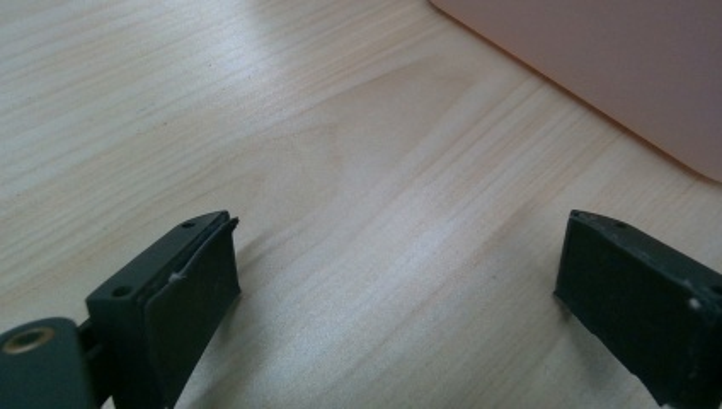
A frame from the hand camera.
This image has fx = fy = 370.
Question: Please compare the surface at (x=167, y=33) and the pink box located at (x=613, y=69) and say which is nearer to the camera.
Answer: The pink box located at (x=613, y=69).

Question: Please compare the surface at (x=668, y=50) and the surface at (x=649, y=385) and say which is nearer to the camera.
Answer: The surface at (x=649, y=385).

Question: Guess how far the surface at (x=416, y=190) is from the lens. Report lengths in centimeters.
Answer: 11 cm.

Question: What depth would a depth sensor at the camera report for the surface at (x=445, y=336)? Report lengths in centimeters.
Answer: 9 cm.

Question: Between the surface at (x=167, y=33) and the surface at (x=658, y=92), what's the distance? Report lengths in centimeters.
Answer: 17 cm.

